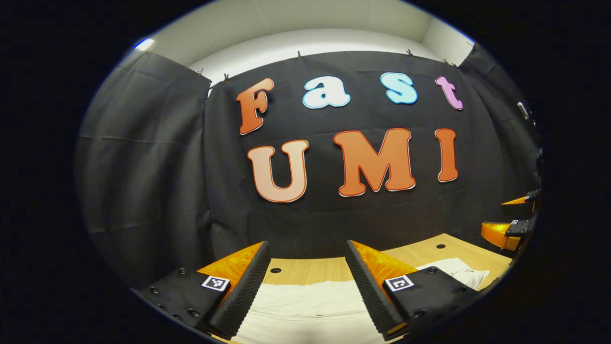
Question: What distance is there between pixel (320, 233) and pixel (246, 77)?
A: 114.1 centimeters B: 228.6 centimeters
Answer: A: 114.1 centimeters

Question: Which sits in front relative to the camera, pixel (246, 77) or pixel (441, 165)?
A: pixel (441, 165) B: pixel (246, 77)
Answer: A: pixel (441, 165)

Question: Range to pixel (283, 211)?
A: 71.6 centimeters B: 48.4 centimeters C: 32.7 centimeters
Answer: A: 71.6 centimeters

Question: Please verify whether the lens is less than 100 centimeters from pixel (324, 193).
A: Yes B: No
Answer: A: Yes

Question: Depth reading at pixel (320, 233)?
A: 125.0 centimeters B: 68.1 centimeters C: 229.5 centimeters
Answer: B: 68.1 centimeters

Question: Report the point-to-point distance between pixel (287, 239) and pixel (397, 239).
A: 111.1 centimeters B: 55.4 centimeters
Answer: B: 55.4 centimeters

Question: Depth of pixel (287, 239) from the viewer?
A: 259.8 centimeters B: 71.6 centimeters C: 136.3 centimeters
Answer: B: 71.6 centimeters

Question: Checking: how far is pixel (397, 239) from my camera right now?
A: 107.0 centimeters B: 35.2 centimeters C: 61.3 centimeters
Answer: C: 61.3 centimeters

